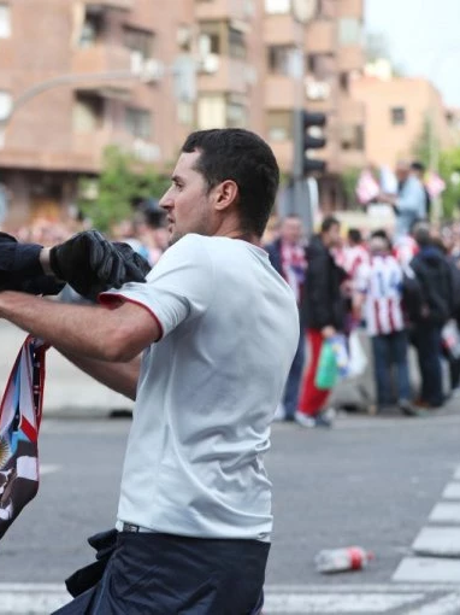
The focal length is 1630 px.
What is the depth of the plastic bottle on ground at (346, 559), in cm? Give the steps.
Endpoints: (314, 563), (371, 556)
Real size ~ 28.2 cm
Size in the image = sqrt((371 - 314)**2 + (563 - 556)**2) = 57 px
Distance = focal length * real size / size in the image = 1630 * 28.2 / 57 = 806.4 cm
